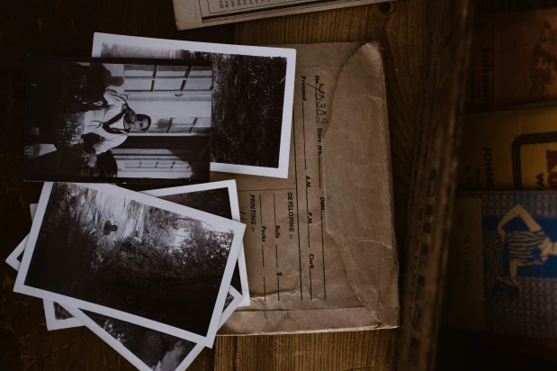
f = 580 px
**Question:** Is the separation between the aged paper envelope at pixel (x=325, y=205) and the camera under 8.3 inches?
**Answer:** no

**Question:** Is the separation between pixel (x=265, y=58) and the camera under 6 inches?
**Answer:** no

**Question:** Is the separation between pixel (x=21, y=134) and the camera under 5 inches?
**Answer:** no

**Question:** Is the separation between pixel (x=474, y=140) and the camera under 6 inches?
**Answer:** no

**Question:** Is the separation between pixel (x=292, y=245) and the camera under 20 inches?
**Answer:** yes

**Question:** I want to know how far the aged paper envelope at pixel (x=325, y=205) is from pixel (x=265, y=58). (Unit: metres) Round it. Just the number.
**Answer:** 0.08

